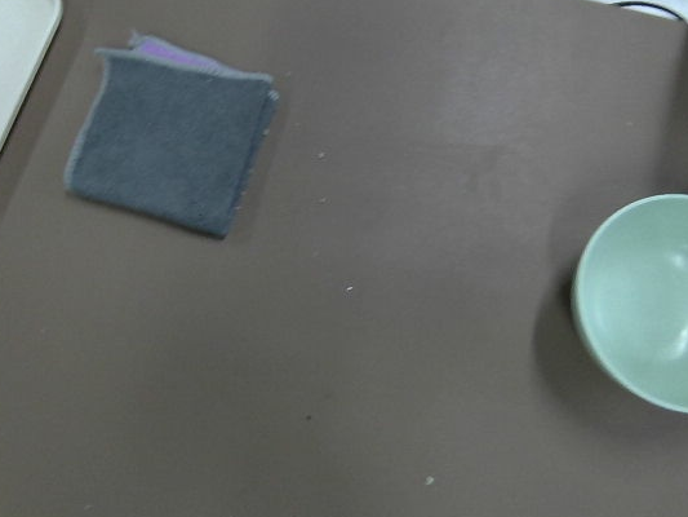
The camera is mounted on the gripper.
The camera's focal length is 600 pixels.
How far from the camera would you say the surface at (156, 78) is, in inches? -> Approximately 17.4 inches.
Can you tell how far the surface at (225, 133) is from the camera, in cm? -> Approximately 43.3 centimeters.
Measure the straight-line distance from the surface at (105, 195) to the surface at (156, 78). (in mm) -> Approximately 96 millimeters.
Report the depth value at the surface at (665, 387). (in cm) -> Approximately 37.3 centimeters.
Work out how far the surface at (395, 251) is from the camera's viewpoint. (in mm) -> Approximately 424 millimeters.
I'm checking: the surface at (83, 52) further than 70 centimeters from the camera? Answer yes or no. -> No.
